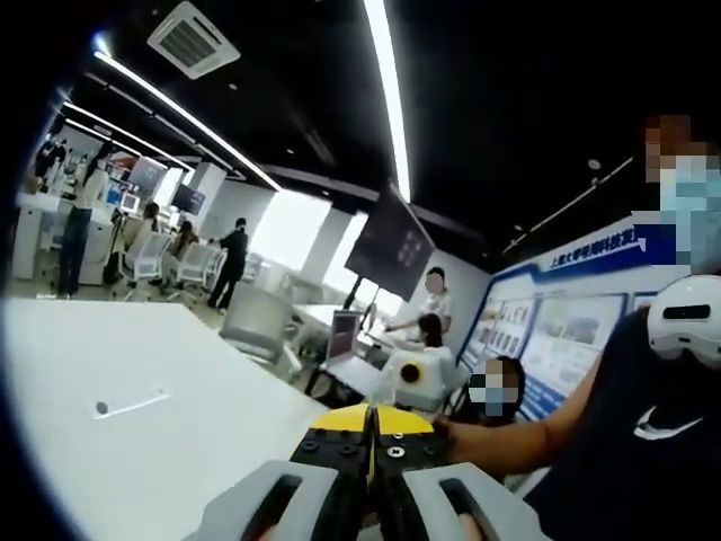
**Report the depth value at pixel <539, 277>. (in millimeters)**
It's roughly 2317 mm from the lens.

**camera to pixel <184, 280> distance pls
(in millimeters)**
Around 2323 mm.

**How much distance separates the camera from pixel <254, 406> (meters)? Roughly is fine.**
0.62 m.

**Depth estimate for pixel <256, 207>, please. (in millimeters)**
Roughly 5092 mm from the viewpoint.

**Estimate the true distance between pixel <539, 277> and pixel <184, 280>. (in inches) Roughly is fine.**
Roughly 171 in in a straight line.

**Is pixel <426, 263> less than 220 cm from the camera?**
yes

